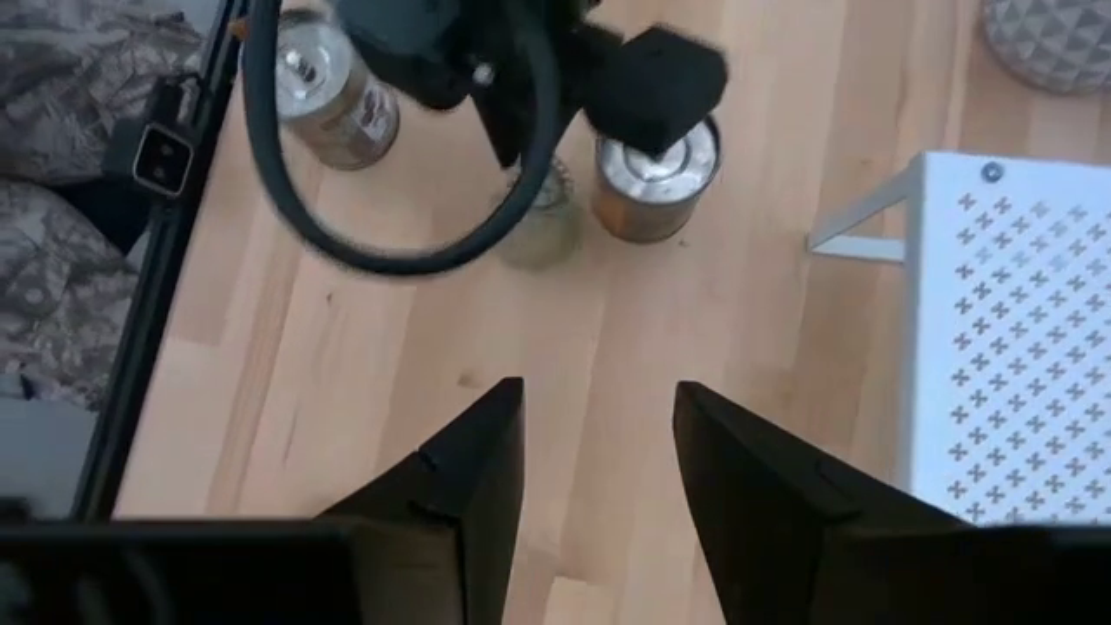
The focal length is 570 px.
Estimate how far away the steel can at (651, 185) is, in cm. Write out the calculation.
Real size ≈ 7.8 cm
Opposite edges: (594, 197), (716, 173)
Size in pixels = √((716 - 594)² + (197 - 173)²) = 124 px
Distance = focal length × real size / size in pixels = 570 × 7.8 / 124 = 35.9 cm
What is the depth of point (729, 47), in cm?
43.2
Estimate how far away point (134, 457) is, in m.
0.415
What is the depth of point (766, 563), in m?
0.071
